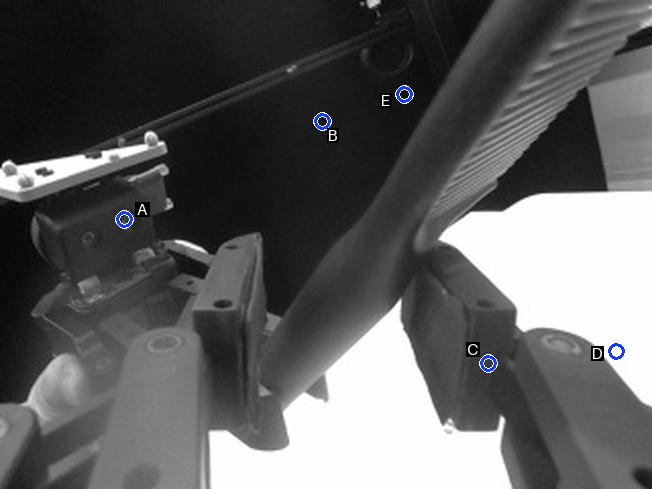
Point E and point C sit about 1.502 m from each other.
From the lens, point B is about 1.321 m away.
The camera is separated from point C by 0.074 m.
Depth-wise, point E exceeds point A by 1.283 m.
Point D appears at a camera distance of 0.283 m.
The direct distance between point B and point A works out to 1.193 m.
